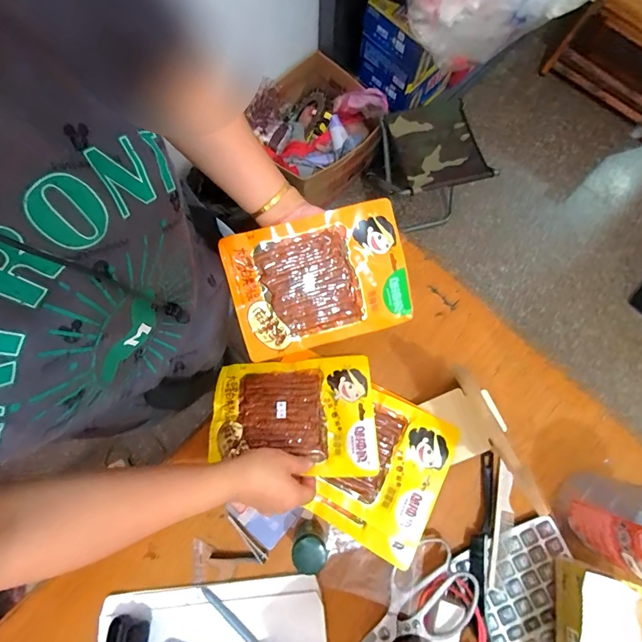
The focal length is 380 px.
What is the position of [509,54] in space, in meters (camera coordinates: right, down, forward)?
(0.737, -1.044, 1.468)

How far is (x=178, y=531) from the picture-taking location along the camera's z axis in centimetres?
52.3

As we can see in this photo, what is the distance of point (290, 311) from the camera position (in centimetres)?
47.5

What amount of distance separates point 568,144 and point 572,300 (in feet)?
1.922

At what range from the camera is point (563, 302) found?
1324 mm

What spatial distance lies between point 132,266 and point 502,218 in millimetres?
1414

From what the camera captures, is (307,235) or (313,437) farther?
(313,437)

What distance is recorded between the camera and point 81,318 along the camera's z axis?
233 mm

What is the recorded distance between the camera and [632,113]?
1.397 metres

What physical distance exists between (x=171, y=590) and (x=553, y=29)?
6.295ft

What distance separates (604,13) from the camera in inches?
47.36

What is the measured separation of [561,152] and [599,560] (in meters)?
1.367

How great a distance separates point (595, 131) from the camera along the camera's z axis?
142.9cm

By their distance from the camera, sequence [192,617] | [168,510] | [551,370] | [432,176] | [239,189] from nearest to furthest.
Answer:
[168,510], [239,189], [192,617], [551,370], [432,176]

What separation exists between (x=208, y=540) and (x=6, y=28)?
1.803 feet

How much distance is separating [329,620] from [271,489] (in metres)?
0.239

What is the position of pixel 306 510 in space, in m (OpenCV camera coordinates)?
(-0.019, 0.251, 0.521)

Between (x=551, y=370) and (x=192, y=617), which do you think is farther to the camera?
(x=551, y=370)

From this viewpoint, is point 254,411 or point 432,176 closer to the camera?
point 254,411

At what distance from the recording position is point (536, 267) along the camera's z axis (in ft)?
4.440

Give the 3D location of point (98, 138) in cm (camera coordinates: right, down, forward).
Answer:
(-12.3, -10.1, 20.7)

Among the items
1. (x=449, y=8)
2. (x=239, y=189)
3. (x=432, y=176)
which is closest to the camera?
(x=239, y=189)

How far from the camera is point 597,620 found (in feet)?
1.400
